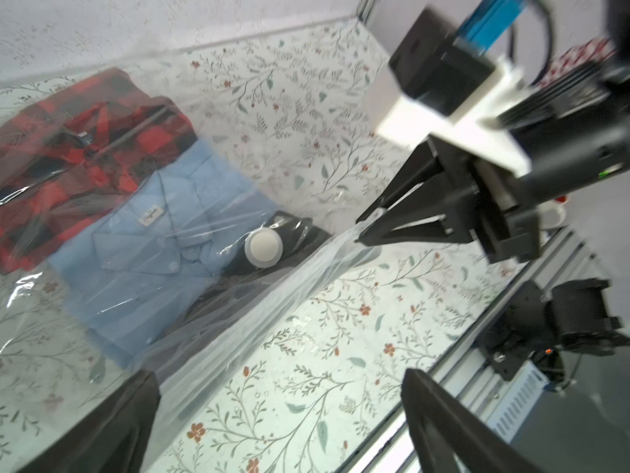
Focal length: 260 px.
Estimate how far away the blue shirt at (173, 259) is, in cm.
36.1
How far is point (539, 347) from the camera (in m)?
0.41
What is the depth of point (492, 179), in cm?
16.0
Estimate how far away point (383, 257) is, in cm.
45.7
